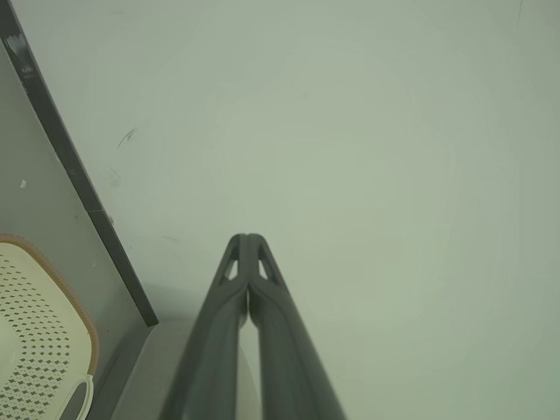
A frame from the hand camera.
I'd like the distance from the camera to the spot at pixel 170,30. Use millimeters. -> Approximately 428 mm
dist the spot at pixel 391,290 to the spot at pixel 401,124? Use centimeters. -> Approximately 39.7 cm
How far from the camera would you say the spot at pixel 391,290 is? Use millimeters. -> Approximately 705 mm
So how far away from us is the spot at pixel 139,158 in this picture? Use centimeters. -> Approximately 54.8 cm
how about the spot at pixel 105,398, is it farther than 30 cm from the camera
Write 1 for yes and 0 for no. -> 1
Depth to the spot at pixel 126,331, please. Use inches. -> Approximately 28.3 in
